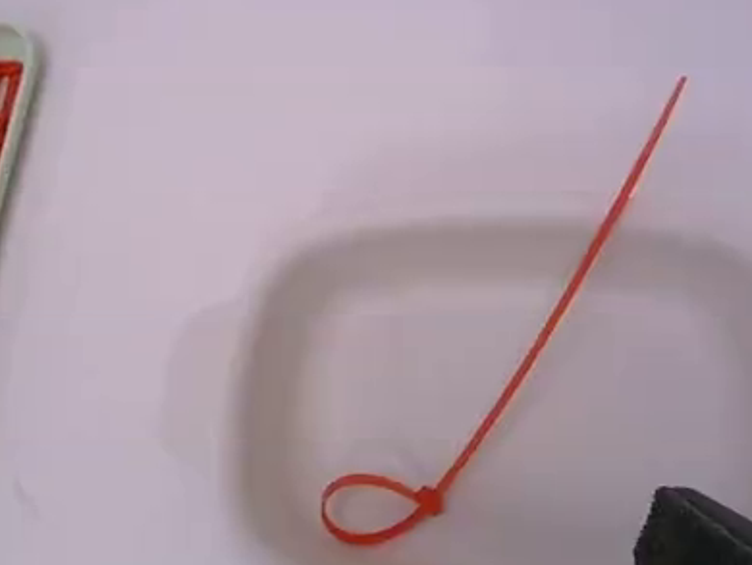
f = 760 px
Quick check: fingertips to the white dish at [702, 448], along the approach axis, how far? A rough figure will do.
Ignoring sideways offset, the white dish at [702, 448] is ahead of the fingertips along the gripper's pointing direction by 5 inches.
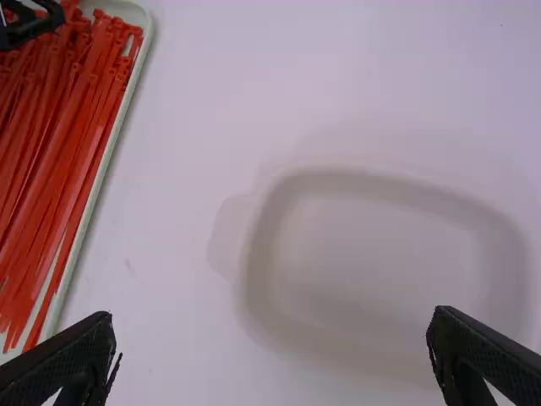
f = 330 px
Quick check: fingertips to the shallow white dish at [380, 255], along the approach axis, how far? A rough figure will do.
Ignoring sideways offset, the shallow white dish at [380, 255] is ahead of the fingertips along the gripper's pointing direction by 6 inches.
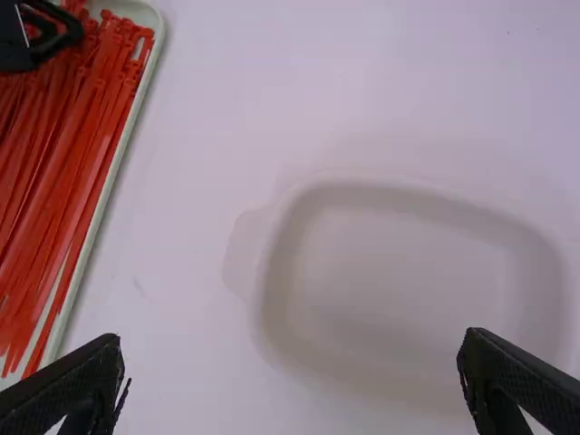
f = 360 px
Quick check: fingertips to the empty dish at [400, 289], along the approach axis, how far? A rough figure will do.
Ignoring sideways offset, the empty dish at [400, 289] is ahead of the fingertips along the gripper's pointing direction by 5 inches.
